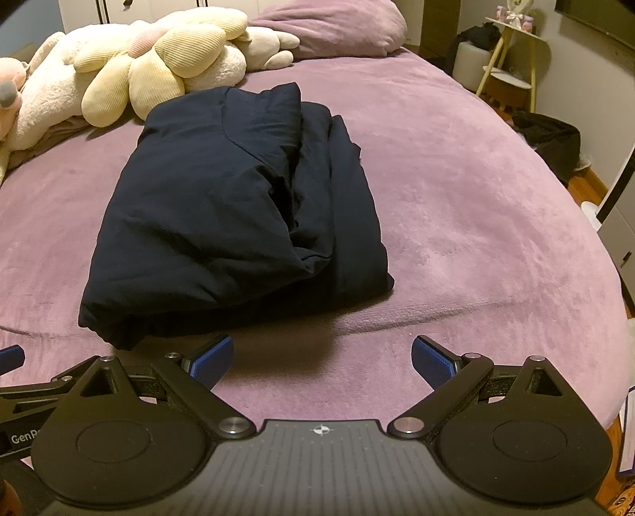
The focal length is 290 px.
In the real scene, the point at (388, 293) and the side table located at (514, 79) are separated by 89.1 inches, point to point.
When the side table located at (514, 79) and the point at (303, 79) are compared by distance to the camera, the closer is the point at (303, 79).
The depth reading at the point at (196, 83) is 22.4 inches.
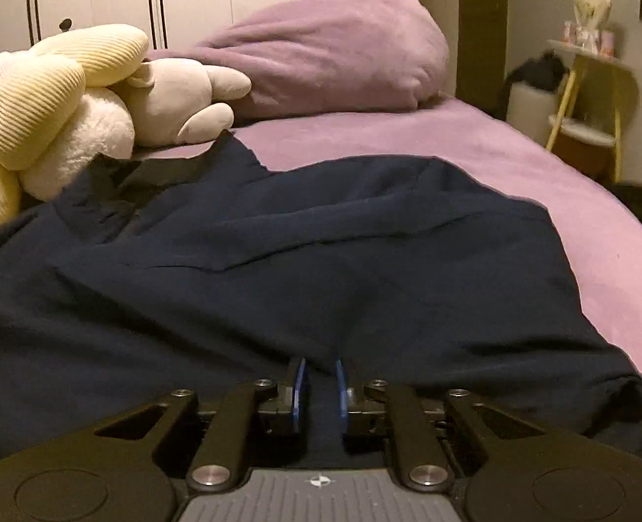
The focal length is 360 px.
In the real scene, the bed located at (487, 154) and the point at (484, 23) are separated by 123.6 inches, point to point.
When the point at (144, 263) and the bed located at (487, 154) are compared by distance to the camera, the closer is the point at (144, 263).
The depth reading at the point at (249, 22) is 23.5 inches.
